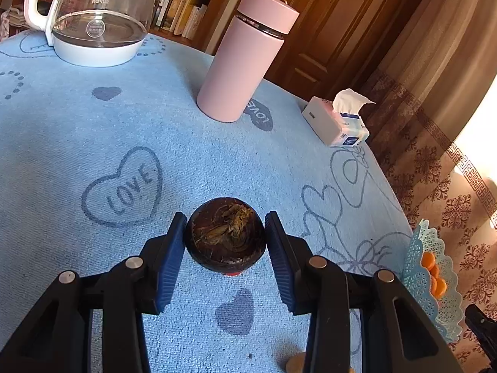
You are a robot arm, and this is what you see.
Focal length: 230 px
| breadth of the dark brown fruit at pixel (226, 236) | 3.9 cm. |
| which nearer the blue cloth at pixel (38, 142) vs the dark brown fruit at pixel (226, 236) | The dark brown fruit. |
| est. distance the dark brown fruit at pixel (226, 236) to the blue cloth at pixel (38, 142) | 16.9 cm. |
